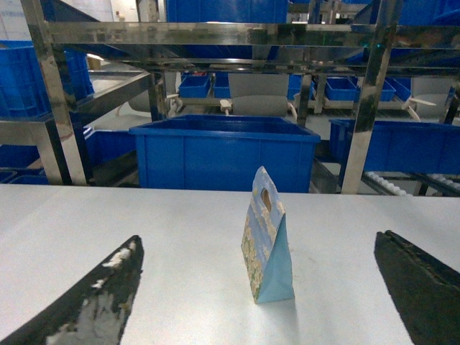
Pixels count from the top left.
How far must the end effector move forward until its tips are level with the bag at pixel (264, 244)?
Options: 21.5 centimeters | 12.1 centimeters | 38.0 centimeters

21.5 centimeters

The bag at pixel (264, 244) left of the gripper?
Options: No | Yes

No

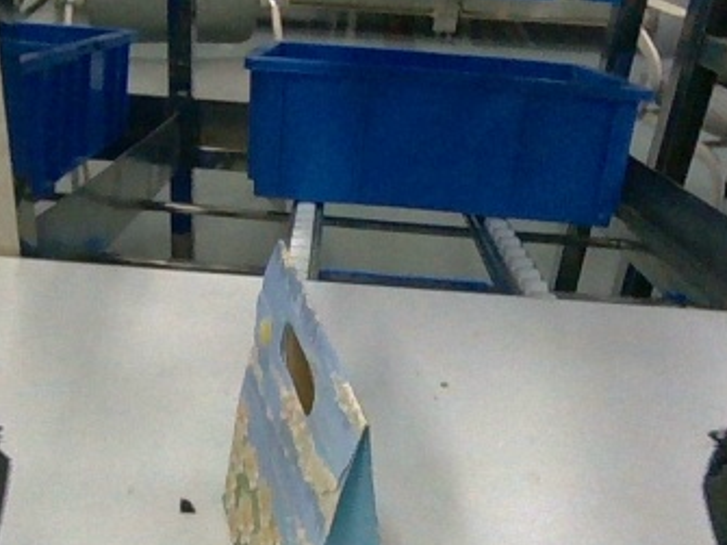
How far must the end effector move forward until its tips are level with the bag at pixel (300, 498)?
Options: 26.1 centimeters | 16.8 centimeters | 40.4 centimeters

16.8 centimeters

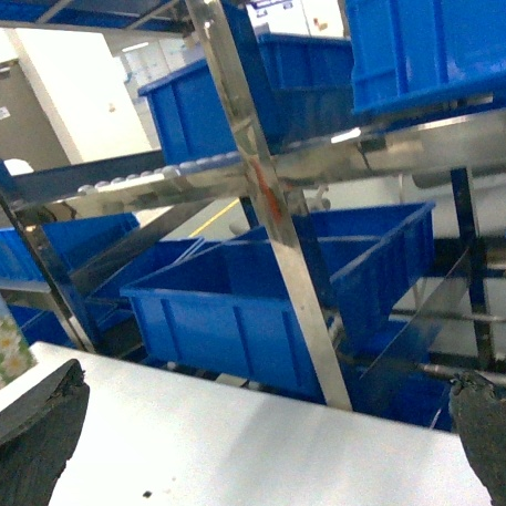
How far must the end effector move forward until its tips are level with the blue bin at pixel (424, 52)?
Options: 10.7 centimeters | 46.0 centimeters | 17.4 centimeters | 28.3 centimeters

28.3 centimeters

